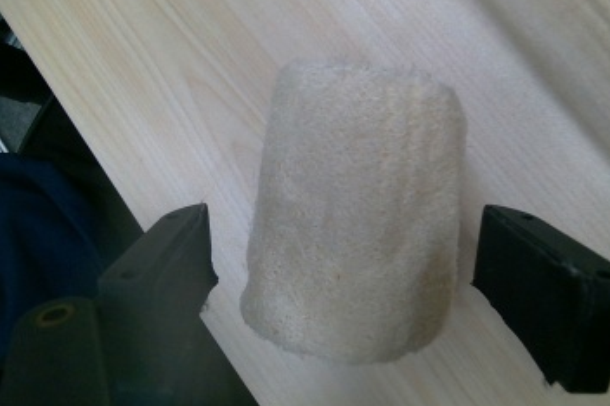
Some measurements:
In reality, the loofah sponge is 59 mm wide.
